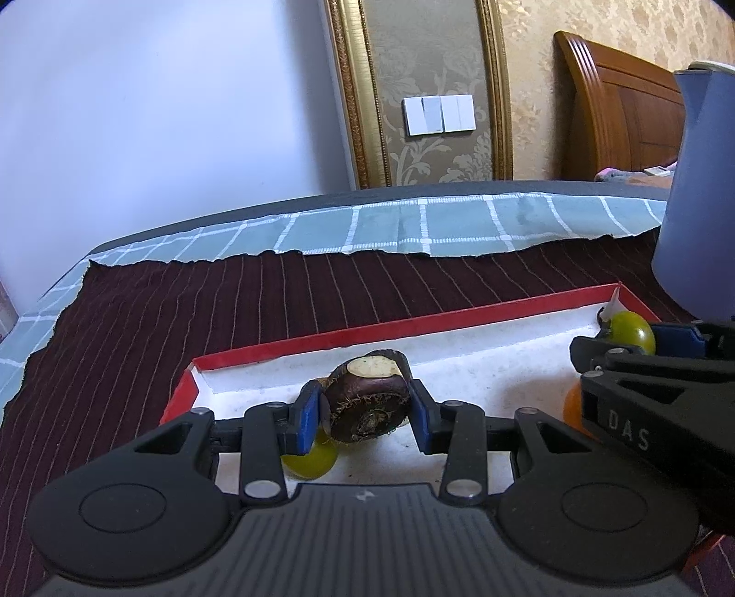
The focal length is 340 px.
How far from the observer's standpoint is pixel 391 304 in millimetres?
275

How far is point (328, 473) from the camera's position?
16.5cm

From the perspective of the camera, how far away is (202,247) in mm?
454

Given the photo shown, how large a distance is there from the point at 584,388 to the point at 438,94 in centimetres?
75.2

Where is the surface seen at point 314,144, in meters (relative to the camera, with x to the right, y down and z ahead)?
(-0.122, -0.382, 0.750)

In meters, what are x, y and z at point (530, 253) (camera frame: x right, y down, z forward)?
(0.160, -0.051, 0.303)

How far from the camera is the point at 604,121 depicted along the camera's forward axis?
668 millimetres

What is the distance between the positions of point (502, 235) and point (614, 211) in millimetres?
196

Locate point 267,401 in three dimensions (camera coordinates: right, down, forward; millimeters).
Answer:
(-63, 61, 209)

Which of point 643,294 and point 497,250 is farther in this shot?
point 497,250

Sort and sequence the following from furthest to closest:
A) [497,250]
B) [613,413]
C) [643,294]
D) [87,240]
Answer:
[87,240] > [497,250] > [643,294] > [613,413]

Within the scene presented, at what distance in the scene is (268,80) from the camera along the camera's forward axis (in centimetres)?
64.3

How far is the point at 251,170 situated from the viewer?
75.5 centimetres

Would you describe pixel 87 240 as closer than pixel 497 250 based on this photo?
No

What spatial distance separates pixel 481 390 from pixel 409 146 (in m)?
0.655

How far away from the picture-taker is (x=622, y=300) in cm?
20.1

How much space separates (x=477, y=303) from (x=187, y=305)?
0.279 m

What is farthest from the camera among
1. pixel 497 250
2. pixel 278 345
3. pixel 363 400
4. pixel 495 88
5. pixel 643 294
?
pixel 495 88

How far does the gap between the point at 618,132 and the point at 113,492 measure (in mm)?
1140

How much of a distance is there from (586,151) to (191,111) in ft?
3.347

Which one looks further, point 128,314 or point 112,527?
point 128,314

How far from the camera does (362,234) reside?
40.0 centimetres

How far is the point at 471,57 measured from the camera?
0.610m
